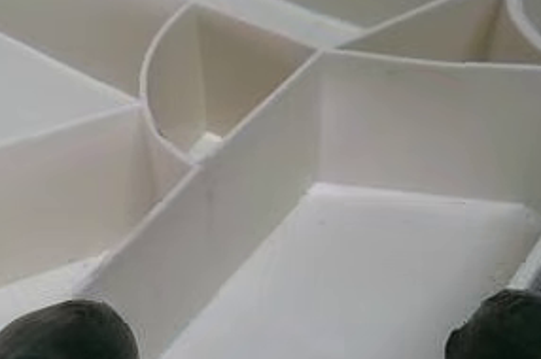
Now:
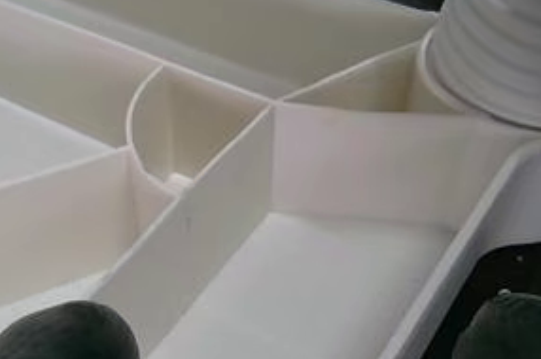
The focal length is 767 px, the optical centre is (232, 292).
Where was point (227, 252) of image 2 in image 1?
[258, 230]
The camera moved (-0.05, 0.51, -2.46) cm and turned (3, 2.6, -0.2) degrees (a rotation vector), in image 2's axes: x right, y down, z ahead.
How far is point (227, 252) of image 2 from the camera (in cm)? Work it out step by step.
Same point in image 1: (258, 230)
Lens distortion: small
Corrected for the turn = (258, 230) rotated by (-3, -2.6, 0.2) degrees = (223, 270)
Shift in y = 270 - 252 = 18 px
Pixels from centre = 270 - 292 = -22 px
Depth = (focal length * move down - pixels from centre * move ahead) / shift = (767 * 0.51 - (-22) * (-2.46)) / 18 = (391.17 - 54.12) / 18 = 337.05 / 18 = 18.7 cm
